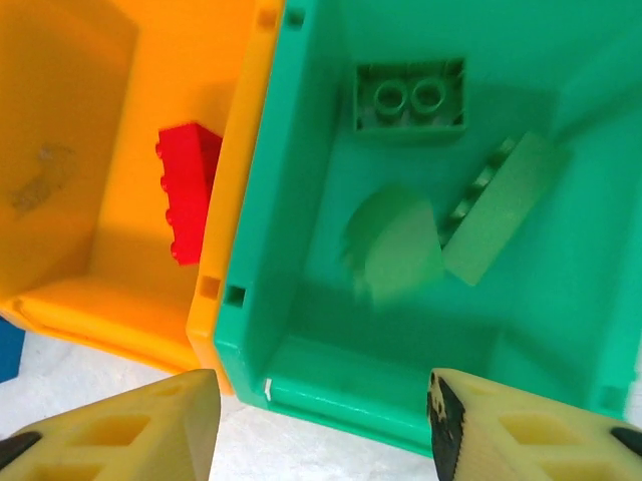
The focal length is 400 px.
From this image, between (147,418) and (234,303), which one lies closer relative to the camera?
(147,418)

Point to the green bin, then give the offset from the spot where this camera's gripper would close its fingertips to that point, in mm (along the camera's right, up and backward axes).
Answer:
(302, 330), offset (-9, -10, -107)

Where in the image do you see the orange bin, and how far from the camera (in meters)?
(80, 150), 0.196 meters

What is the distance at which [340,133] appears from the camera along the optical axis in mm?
195

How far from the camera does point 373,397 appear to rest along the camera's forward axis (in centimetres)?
15.6

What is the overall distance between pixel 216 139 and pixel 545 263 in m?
0.157

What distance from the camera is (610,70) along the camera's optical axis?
0.142 metres

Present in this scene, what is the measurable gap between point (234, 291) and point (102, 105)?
0.143 m

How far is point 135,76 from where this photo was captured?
217mm

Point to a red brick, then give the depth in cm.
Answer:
(186, 189), 17.9 cm

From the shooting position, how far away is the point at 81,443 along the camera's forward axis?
64 millimetres

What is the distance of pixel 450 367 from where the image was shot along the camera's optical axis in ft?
0.619

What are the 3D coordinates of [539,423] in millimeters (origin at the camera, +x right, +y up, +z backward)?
(40, -32, -70)

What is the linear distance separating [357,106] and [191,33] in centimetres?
10.7

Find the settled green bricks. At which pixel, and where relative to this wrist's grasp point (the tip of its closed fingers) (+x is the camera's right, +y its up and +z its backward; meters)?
[409, 95], offset (0.040, 0.100, -0.082)

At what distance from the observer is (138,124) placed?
0.216m

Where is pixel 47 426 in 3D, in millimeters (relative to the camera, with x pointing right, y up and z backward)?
(-45, -31, -65)

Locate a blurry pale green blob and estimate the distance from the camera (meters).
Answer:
(392, 245), 0.166 meters

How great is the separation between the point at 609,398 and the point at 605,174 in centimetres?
7.2

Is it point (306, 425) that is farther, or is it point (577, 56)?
point (306, 425)

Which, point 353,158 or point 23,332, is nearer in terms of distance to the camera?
point 353,158

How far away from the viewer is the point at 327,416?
0.530ft
